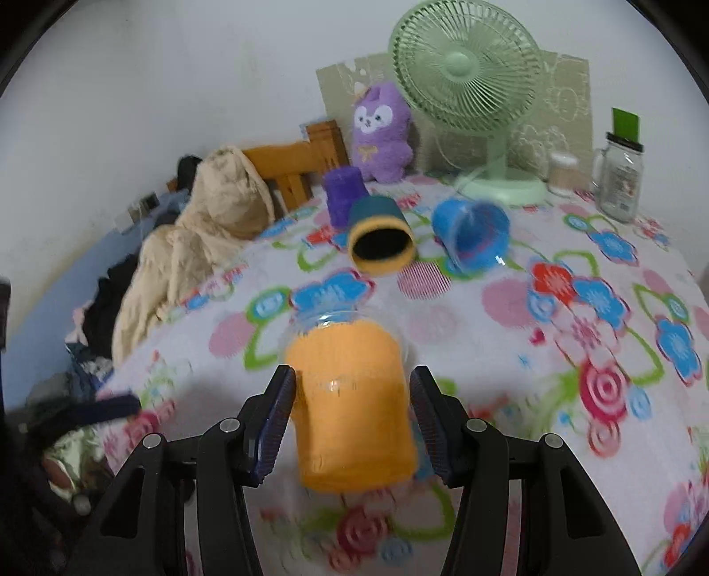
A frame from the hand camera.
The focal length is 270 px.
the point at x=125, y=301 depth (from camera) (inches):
16.1
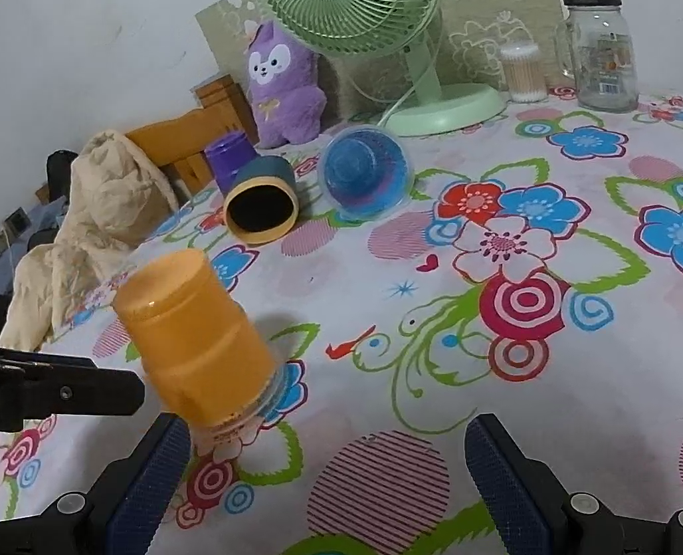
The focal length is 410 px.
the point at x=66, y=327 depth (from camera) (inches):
15.6
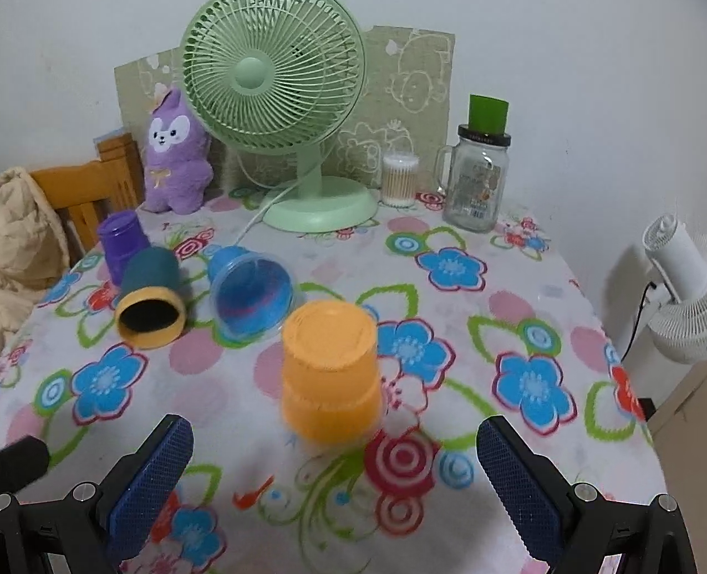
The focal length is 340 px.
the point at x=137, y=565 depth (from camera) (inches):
4.9
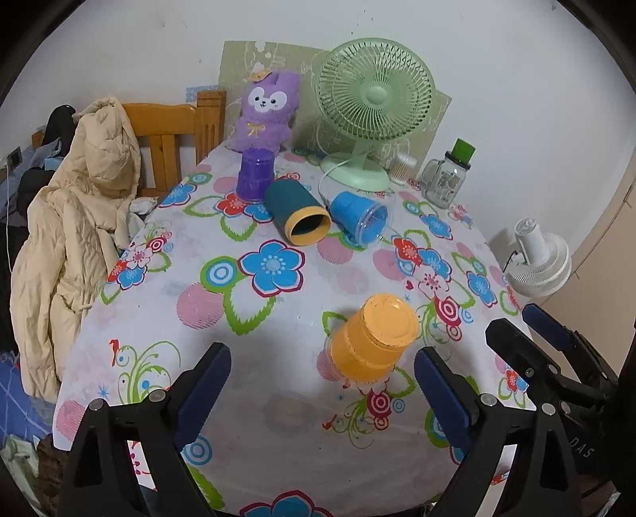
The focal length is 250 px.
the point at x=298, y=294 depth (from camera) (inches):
11.4
